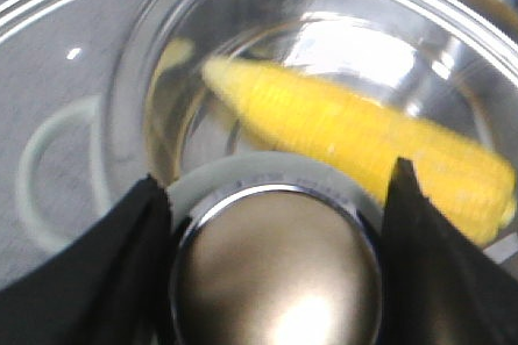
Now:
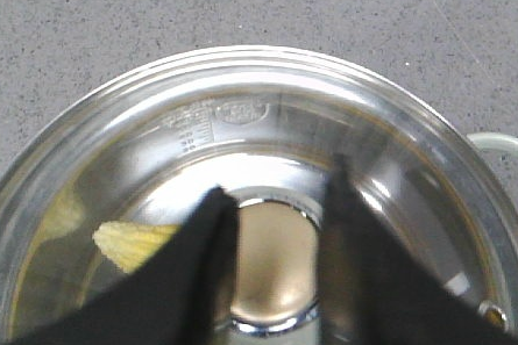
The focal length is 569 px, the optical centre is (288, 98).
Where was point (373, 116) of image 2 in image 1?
out of view
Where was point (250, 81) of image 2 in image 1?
out of view
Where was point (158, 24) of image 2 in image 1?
out of view
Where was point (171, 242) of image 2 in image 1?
on the gripper
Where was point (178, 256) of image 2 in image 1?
on the gripper
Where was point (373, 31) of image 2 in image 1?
out of view
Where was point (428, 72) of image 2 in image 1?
out of view
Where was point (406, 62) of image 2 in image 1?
out of view
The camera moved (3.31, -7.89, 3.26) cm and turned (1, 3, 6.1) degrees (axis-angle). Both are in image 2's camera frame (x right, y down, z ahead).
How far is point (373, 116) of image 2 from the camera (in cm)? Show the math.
Same point in image 1: out of view, so can't triangulate
Estimated depth: about 28.2 cm
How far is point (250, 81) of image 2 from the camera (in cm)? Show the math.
Same point in image 1: out of view, so can't triangulate
Estimated depth: about 28.4 cm
